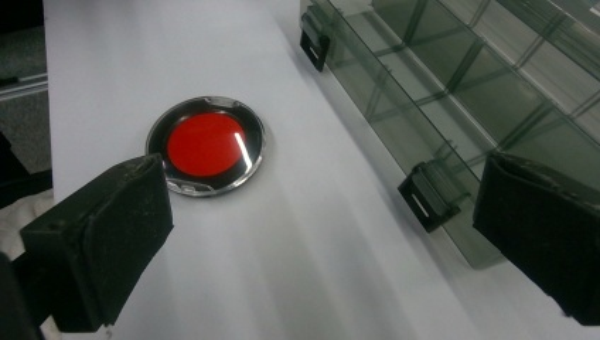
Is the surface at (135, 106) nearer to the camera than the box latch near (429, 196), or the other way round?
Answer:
The box latch near (429, 196).
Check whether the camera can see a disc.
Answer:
Yes.
